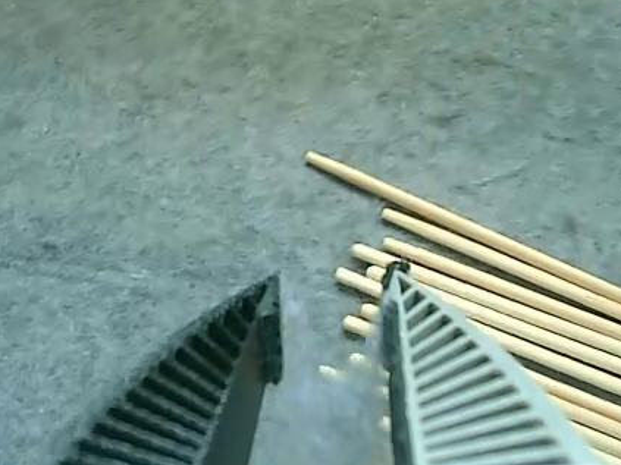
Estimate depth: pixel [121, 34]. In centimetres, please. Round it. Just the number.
31
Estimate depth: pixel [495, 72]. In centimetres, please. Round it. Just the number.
29
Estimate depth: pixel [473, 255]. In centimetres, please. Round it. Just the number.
26
